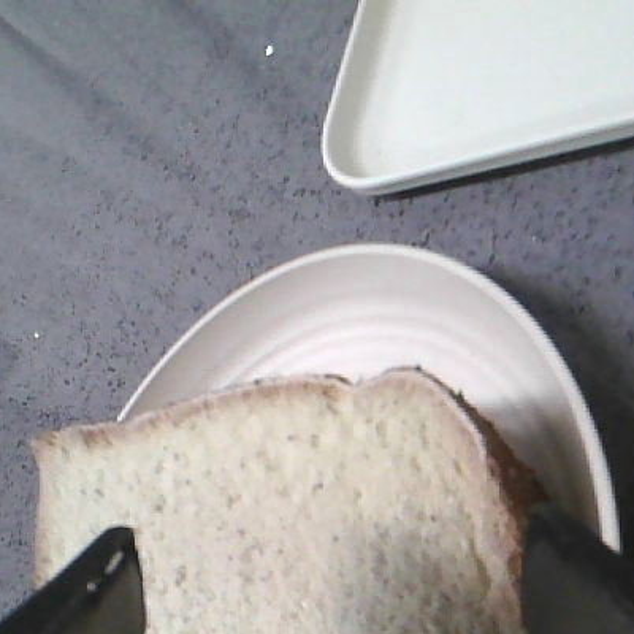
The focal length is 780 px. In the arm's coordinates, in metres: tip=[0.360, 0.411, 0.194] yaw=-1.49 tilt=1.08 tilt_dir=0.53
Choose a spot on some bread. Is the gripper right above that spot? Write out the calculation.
Bread: pixel (325, 523)
Going straight down, the gripper lands at: (463, 618)
Error right in the picture: about -0.026 m
Error up in the picture: about 0.022 m
Picture right, in the arm's axes = (cos(yaw), sin(yaw)) = (cos(-1.49), sin(-1.49)) = (0.081, -0.997)
Picture up, in the arm's axes = (-sin(yaw), cos(yaw)) = (0.997, 0.081)
Move = error right * picture right + error up * picture up = -0.026 * (0.081, -0.997) + 0.022 * (0.997, 0.081) = (0.020, 0.028) m
New position = tip + move = (0.360, 0.411) + (0.020, 0.028) = (0.380, 0.439) m
Length of the move = sqrt(0.020^2 + 0.028^2) = 0.034 m
Lined up (within 0.02 m)? 0.034 >= 0.02, so no
